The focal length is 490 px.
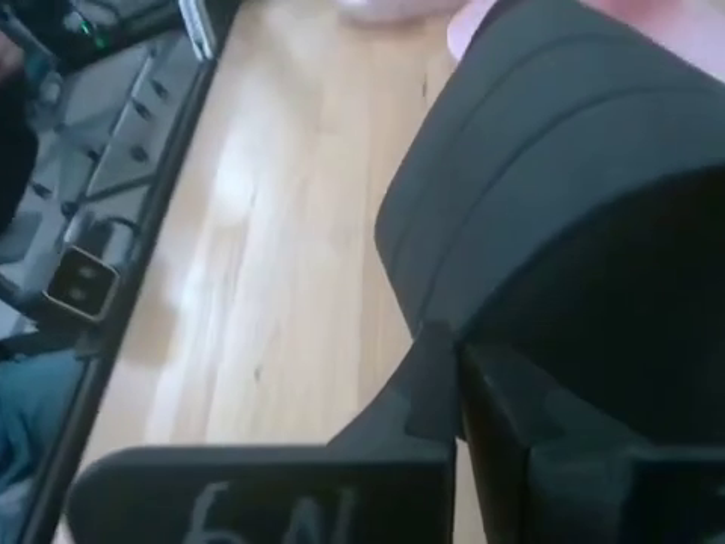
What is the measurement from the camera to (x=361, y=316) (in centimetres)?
27.3

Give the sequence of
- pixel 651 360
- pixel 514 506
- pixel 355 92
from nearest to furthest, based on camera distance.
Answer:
pixel 514 506, pixel 651 360, pixel 355 92

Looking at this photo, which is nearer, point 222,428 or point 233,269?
point 222,428

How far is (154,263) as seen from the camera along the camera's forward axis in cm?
38.6

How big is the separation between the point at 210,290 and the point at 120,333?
7.6 cm

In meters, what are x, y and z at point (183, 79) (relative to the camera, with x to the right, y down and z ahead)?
(-0.190, -0.206, 0.540)

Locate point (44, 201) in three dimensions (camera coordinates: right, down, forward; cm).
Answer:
(-141.4, -31.5, 231.0)

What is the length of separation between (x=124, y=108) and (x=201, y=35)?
7.489 ft

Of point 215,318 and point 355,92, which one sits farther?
point 355,92

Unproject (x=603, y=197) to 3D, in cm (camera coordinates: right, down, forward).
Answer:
(3.9, -1.2, 7.6)

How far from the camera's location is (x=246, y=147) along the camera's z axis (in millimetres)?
419

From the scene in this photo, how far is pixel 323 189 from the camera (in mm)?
346

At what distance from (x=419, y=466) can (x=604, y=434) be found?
1.41 inches

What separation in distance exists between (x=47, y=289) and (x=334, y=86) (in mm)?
257

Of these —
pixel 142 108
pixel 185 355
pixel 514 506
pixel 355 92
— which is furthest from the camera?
pixel 142 108

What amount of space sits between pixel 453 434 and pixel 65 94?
284.8 cm

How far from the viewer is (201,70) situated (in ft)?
1.755

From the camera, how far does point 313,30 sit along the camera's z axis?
48.4 cm

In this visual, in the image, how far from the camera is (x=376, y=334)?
26.1 cm

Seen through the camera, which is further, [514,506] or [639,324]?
[639,324]

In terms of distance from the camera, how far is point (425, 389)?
7.1cm

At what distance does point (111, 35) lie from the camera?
0.658 metres

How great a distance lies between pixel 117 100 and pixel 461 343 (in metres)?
2.905
